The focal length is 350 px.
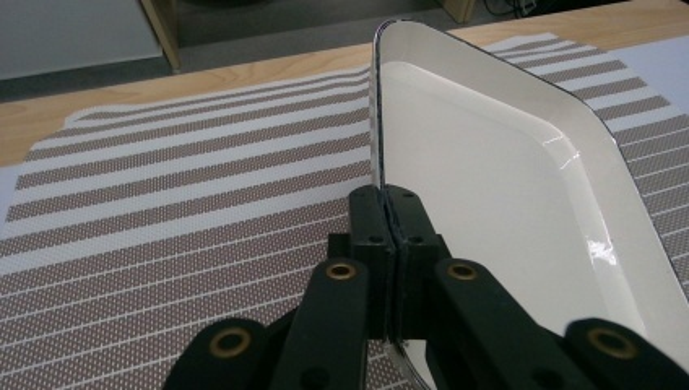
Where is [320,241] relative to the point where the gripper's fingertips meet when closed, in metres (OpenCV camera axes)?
(-0.023, 0.019, 0.080)

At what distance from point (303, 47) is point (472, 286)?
1417mm

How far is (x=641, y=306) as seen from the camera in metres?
0.152

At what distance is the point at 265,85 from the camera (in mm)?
297

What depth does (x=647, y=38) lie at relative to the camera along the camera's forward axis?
345 mm

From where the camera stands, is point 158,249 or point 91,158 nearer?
point 158,249

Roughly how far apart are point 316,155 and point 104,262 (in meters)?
0.132

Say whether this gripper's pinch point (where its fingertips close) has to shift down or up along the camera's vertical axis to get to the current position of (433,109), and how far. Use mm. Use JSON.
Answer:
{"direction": "up", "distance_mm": 48}

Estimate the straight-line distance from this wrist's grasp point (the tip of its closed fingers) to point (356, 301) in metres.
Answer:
0.052

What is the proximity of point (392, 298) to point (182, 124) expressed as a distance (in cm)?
21.8

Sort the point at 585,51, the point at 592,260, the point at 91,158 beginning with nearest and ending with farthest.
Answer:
1. the point at 592,260
2. the point at 91,158
3. the point at 585,51

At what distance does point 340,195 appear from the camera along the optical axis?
8.23 inches

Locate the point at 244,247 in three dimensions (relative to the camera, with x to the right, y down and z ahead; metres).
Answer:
(-0.054, 0.029, 0.189)

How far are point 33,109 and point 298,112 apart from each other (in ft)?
0.715

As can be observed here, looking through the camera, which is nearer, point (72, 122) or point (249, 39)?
point (72, 122)

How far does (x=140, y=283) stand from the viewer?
0.177 m

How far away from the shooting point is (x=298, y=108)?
0.255 m

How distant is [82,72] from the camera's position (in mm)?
1189

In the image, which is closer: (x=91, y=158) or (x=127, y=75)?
(x=91, y=158)

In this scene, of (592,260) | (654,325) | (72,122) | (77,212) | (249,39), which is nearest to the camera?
(654,325)

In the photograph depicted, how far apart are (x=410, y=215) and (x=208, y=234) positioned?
143mm

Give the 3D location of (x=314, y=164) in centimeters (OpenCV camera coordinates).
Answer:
(-1.9, -1.8, 22.3)

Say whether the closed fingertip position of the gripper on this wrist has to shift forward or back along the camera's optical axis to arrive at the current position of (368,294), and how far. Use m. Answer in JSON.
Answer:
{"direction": "back", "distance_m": 0.048}

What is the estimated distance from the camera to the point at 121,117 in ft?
0.850

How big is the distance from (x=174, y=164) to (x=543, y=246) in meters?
0.215

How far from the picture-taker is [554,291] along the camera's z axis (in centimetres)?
15.8

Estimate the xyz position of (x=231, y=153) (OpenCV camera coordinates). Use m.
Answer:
(-0.073, -0.026, 0.228)
